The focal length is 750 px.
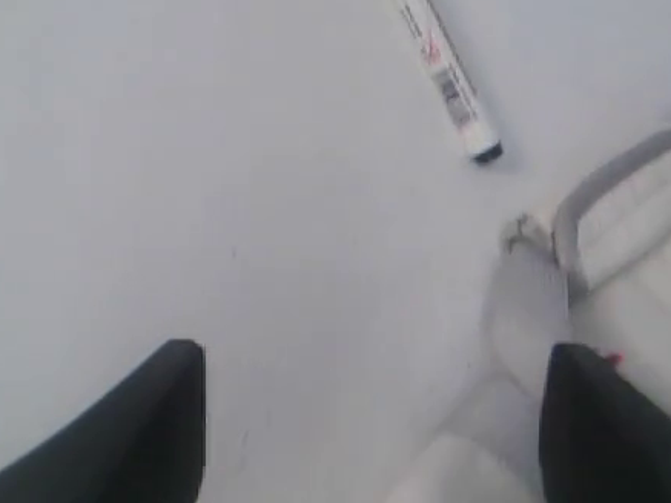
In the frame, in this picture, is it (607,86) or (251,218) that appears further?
(607,86)

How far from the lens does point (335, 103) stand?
11.17 inches

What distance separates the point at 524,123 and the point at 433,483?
0.535ft

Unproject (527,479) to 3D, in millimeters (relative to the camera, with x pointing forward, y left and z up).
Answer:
(260, -65, -76)

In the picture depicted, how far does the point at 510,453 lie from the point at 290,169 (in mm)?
125

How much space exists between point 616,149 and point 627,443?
0.978 feet

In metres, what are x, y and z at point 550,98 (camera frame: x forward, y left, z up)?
(0.340, -0.099, 0.070)

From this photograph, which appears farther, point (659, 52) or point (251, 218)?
point (659, 52)

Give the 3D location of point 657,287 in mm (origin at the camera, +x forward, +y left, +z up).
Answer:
(321, -138, -15)

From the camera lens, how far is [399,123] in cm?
29.7

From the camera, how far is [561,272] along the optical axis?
289mm

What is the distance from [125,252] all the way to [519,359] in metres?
0.145

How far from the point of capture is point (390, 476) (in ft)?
0.921

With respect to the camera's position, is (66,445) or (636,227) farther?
(636,227)

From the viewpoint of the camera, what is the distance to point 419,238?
0.295 metres

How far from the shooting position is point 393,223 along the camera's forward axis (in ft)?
0.952

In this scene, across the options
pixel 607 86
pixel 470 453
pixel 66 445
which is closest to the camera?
pixel 66 445

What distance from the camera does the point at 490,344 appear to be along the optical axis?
299mm

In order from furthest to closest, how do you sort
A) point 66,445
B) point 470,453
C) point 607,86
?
point 607,86 → point 470,453 → point 66,445

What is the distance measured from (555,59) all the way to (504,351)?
145 millimetres

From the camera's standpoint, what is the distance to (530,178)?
0.328 meters

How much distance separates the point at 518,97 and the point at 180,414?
26.5 centimetres

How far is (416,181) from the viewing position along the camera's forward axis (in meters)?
0.298
